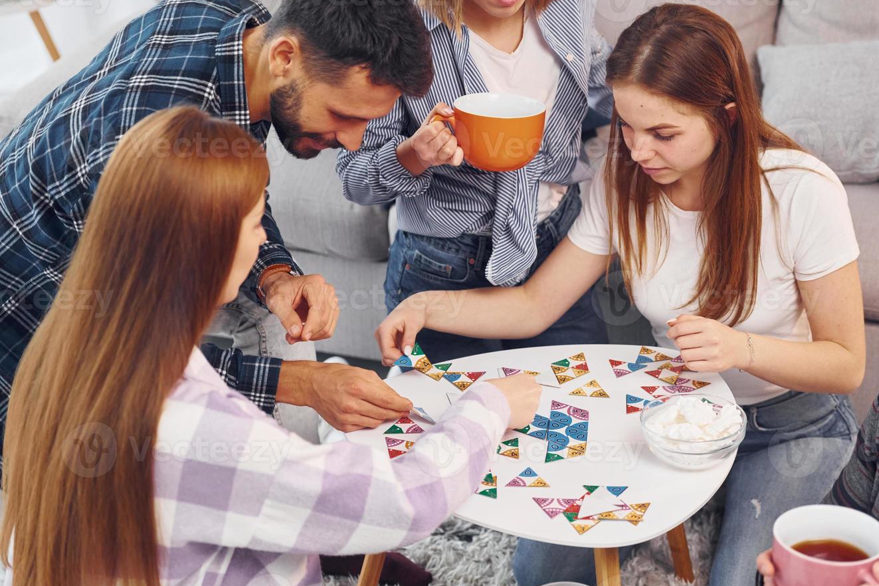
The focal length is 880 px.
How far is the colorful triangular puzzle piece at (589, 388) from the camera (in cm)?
144.6
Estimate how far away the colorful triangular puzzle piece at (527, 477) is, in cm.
123.9
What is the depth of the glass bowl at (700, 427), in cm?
122.1
